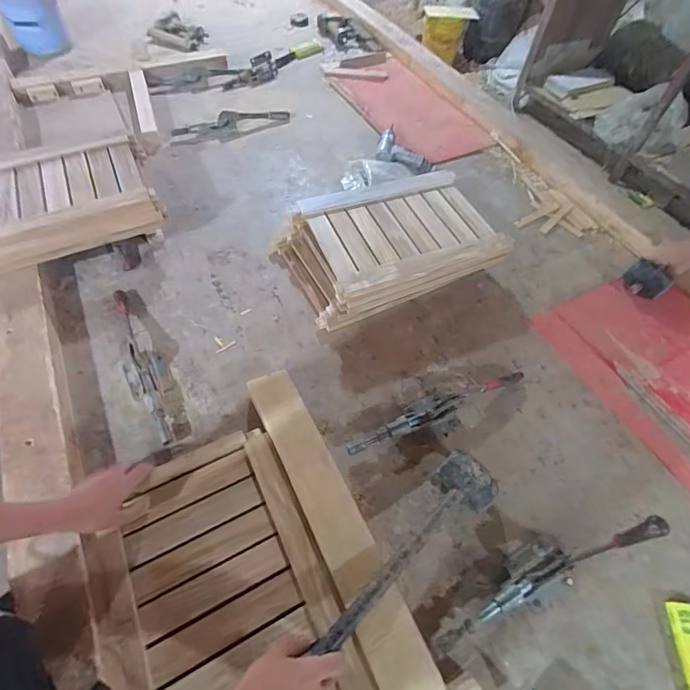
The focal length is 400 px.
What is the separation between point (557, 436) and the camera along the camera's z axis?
775 mm

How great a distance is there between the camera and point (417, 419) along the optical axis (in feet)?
2.44

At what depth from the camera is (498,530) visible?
67.2 centimetres

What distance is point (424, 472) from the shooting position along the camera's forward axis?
2.380ft

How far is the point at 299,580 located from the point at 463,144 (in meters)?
1.32

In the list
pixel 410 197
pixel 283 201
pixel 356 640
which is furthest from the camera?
pixel 283 201

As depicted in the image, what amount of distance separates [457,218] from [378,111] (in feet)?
2.26

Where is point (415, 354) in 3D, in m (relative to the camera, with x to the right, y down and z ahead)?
(0.152, 0.021, 0.860)

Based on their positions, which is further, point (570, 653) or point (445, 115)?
point (445, 115)

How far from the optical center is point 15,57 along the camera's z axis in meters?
1.51

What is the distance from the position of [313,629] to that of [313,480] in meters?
0.20

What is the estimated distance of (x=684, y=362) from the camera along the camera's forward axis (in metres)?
0.88

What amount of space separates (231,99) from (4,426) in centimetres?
133.0

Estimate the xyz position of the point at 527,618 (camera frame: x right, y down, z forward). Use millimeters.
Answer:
(277, 413, 604)

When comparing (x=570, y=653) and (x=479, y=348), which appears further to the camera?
(x=479, y=348)

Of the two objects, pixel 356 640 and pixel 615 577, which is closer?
pixel 356 640

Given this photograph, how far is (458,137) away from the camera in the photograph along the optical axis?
52.52 inches

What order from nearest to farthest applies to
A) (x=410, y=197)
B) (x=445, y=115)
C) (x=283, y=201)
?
1. (x=410, y=197)
2. (x=283, y=201)
3. (x=445, y=115)

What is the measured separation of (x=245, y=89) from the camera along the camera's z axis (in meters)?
1.49

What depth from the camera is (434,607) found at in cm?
60.4

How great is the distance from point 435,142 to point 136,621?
141.1 centimetres

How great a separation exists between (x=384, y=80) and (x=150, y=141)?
88.2 centimetres

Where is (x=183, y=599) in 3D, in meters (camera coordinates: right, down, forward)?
(-0.231, 0.366, 0.574)
